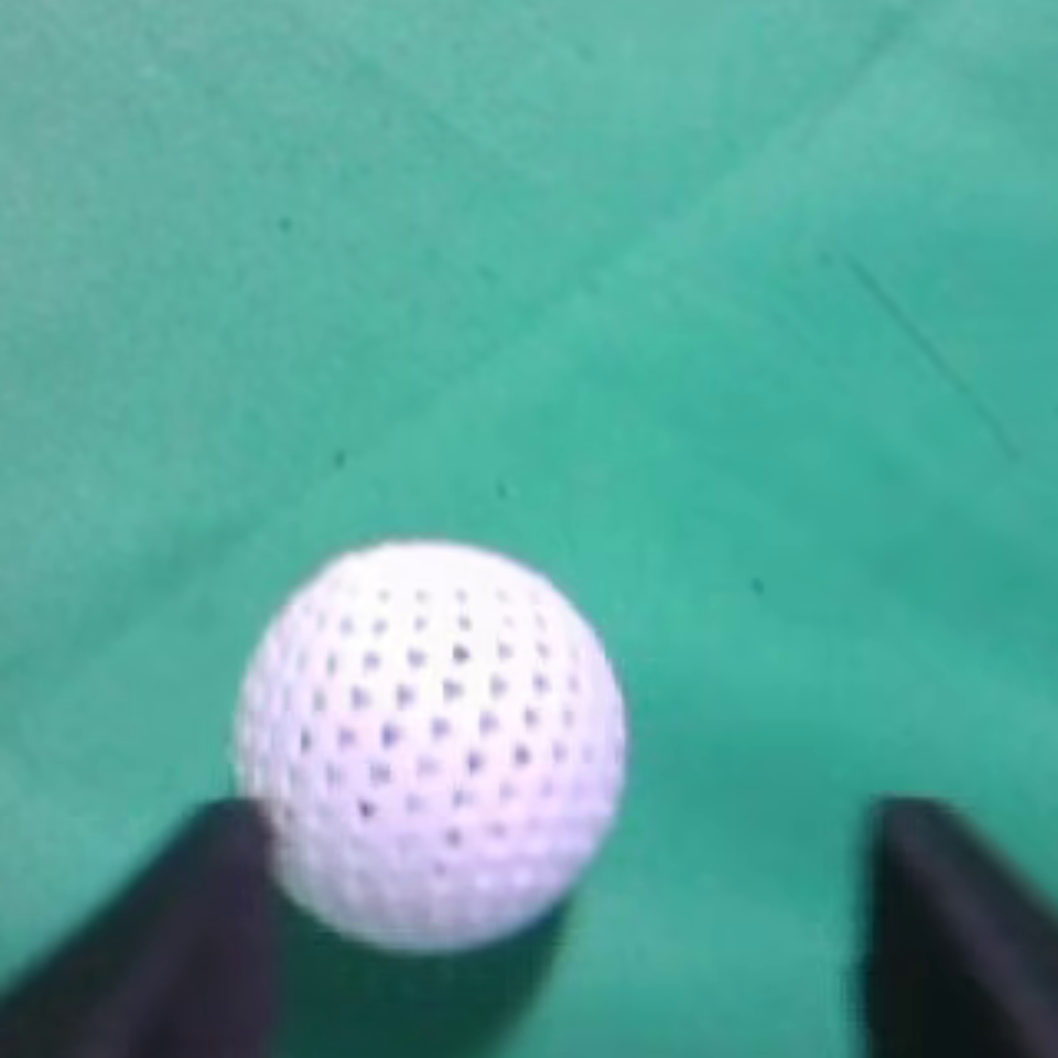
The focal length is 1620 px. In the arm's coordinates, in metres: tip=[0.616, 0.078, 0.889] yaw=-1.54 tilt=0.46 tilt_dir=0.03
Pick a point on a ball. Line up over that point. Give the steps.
Ball: pixel (431, 745)
Where the gripper would land: (577, 855)
Gap right in the picture ≈ -0.014 m
Gap up in the picture ≈ 0.010 m
Picture right, in the arm's axes = (cos(yaw), sin(yaw)) = (cos(-1.54), sin(-1.54)) = (0.031, -1.000)
Picture up, in the arm's axes = (-sin(yaw), cos(yaw)) = (1.000, 0.031)
Move = gap right * picture right + gap up * picture up = -0.014 * (0.031, -1.000) + 0.010 * (1.000, 0.031) = (0.010, 0.014) m
Target = tip + move = (0.616, 0.078) + (0.010, 0.014) = (0.626, 0.092) m
Distance to move = sqrt(0.010^2 + 0.014^2) = 0.017 m
Lined up before moving (within 0.02 m)? 0.017 < 0.02, so yes
